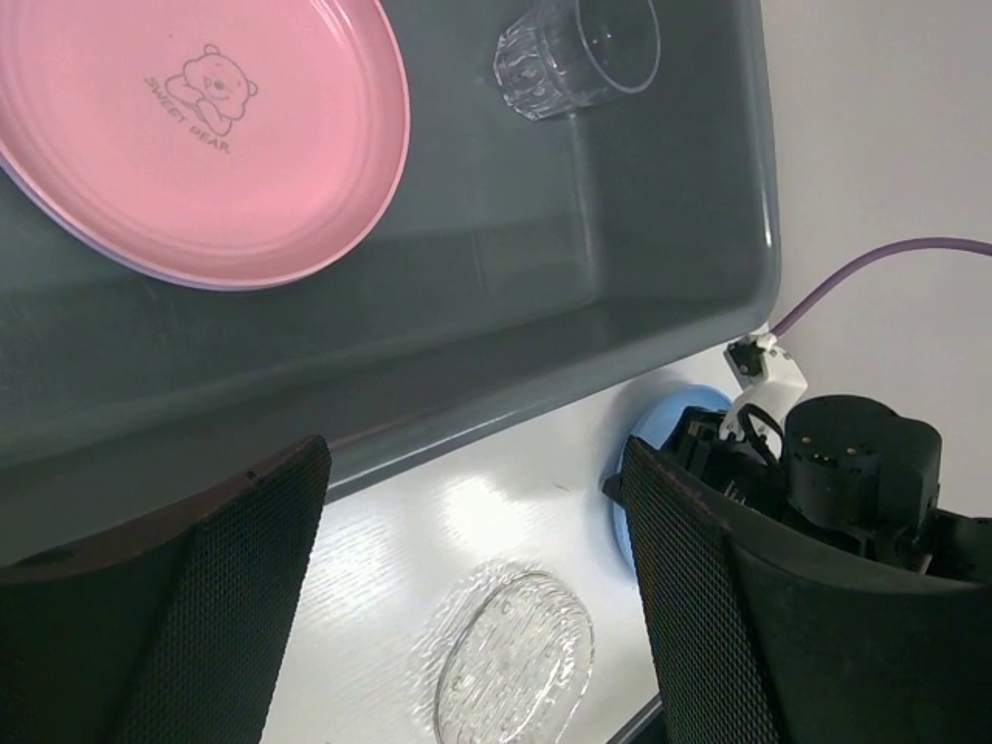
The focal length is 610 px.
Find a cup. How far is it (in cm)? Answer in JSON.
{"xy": [574, 55], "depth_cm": 38.5}
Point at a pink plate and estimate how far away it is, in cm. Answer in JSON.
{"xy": [214, 140], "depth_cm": 29.8}
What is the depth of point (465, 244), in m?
0.42
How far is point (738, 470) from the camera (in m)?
0.40
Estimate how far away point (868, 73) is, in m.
0.59
